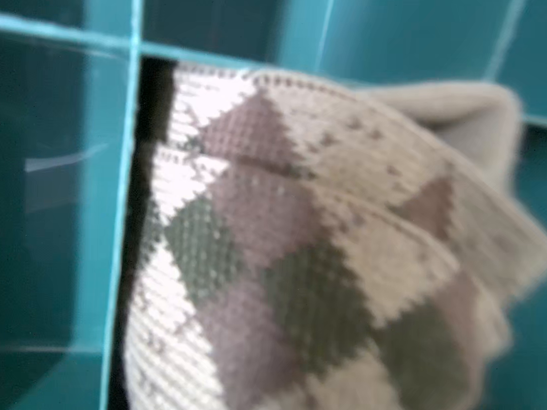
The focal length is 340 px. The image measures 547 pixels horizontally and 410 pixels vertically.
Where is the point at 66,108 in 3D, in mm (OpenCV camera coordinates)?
(-72, -32, 103)

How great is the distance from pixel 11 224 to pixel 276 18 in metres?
0.121

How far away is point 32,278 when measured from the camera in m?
0.120

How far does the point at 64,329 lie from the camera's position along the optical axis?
13.2 centimetres

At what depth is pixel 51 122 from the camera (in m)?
0.103

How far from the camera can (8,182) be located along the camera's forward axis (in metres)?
0.106

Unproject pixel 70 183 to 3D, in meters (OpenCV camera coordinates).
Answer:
(-0.076, -0.007, 0.113)

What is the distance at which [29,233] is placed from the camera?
0.374 feet

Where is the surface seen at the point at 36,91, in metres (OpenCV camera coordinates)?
(-0.080, -0.036, 0.098)

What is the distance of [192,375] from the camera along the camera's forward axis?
0.064m

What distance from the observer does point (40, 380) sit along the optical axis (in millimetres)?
125

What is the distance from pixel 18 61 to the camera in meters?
0.093

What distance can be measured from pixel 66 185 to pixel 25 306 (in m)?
0.054

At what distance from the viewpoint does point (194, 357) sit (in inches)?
2.54

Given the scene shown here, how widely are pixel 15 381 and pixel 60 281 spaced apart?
42mm

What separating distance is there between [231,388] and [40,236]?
0.100 metres
